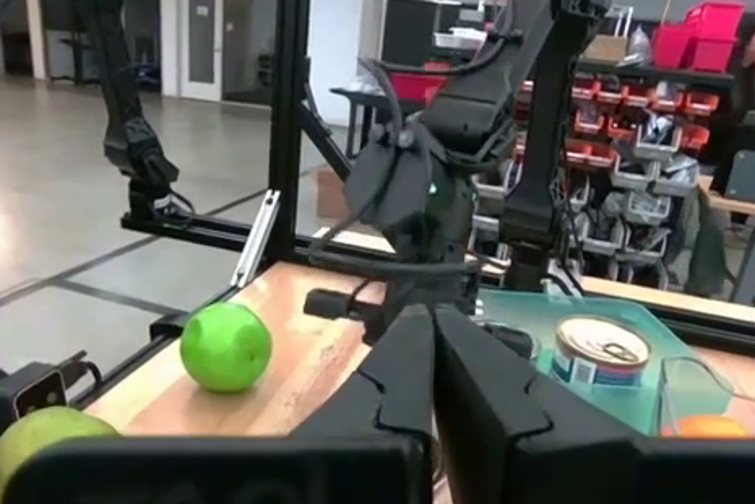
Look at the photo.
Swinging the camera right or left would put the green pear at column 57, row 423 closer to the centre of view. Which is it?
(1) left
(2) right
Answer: (1)
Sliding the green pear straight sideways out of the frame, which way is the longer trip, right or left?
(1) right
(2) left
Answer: (1)
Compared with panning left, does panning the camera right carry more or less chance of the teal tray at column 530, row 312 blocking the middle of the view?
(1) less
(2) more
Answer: (2)
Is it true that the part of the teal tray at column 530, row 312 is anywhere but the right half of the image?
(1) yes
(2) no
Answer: (2)
